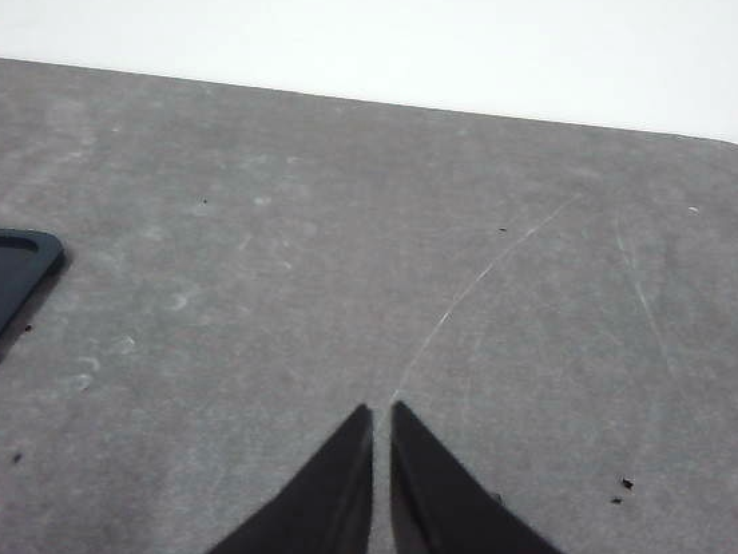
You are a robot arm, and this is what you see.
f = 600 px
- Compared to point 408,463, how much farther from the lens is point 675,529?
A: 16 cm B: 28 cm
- A
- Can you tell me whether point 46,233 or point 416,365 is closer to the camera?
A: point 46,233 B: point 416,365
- B
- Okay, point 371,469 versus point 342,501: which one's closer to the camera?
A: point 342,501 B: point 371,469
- A
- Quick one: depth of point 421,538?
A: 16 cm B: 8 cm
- B
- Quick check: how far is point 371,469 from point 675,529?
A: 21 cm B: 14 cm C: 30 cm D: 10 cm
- A
